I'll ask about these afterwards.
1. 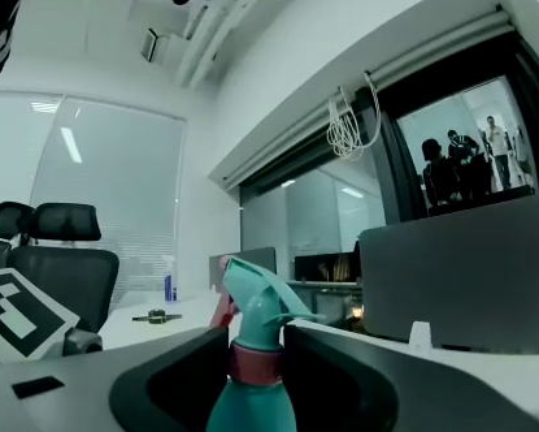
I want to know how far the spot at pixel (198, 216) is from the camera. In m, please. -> 1.66 metres
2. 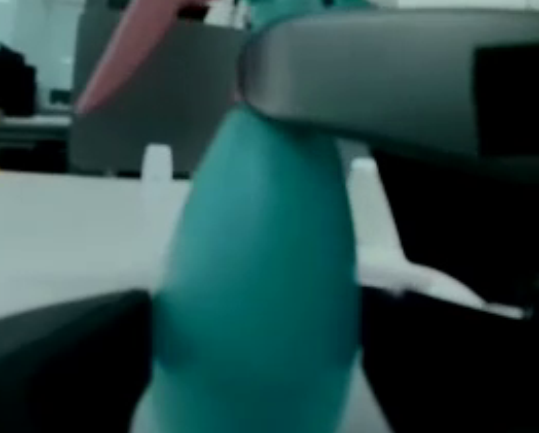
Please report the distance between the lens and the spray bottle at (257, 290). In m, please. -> 0.10 metres
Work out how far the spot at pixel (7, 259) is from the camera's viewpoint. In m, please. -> 0.21 metres
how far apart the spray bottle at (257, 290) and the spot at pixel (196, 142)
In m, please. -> 0.39 metres
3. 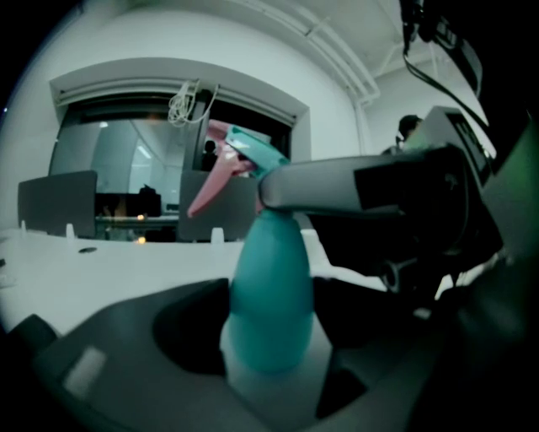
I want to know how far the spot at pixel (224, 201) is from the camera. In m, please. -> 0.43 metres
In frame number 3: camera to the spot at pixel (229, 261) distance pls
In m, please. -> 0.30 metres
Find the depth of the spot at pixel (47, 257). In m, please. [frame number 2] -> 0.22 metres
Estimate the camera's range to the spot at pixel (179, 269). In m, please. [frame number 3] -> 0.22 metres
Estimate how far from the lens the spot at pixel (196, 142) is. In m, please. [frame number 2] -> 0.46 metres
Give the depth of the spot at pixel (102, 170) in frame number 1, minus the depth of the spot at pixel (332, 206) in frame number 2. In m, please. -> 1.14 metres
